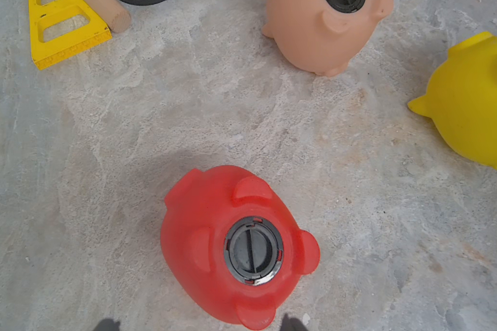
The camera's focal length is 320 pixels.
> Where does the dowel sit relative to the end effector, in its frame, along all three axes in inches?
4.8 inches to the left / 2.2 inches up / 14.2 inches forward
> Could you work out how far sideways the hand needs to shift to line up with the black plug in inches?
1.4 inches to the right
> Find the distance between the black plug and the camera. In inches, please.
approximately 8.9 inches
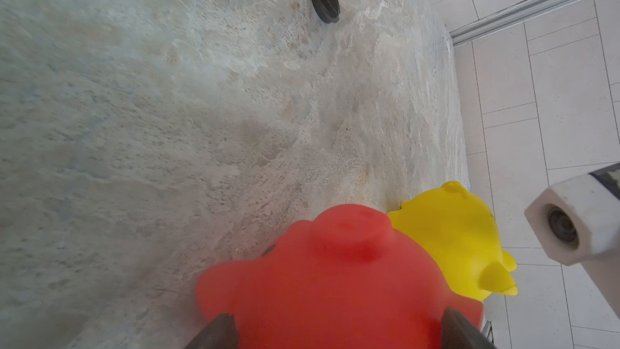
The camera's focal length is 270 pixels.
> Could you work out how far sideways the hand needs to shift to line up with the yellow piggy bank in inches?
4.3 inches to the right
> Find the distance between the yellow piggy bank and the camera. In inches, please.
approximately 10.0 inches
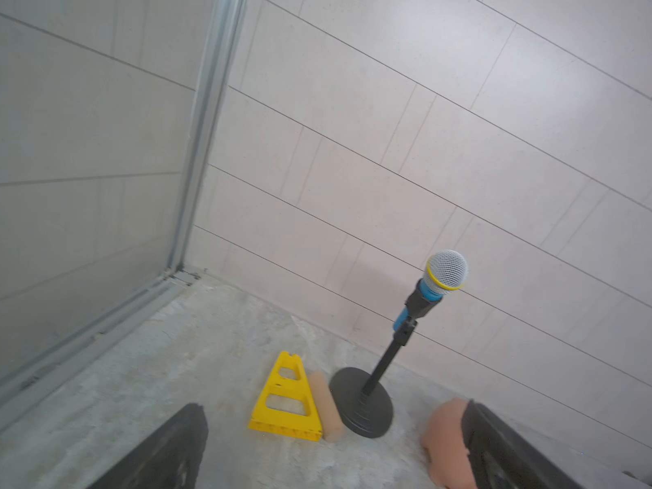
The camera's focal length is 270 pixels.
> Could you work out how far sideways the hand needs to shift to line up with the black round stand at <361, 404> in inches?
1.6 inches to the right
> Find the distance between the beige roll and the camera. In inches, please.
approximately 14.9 inches
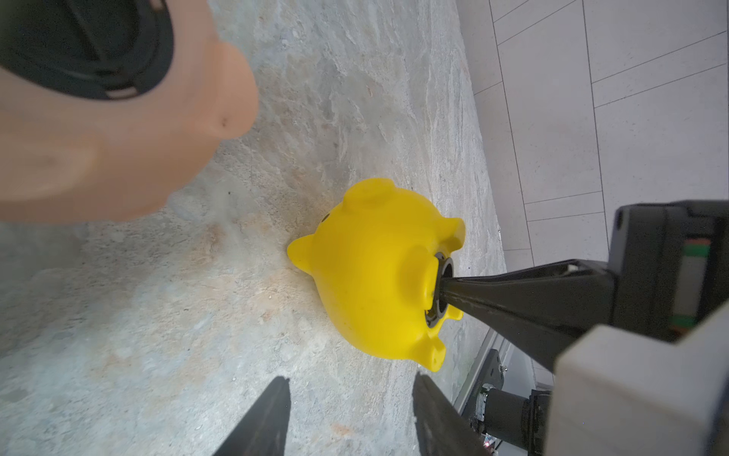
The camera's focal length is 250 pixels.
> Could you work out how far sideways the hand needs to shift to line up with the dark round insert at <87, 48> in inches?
2.6 inches to the left
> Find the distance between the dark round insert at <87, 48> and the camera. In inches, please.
approximately 2.5 inches
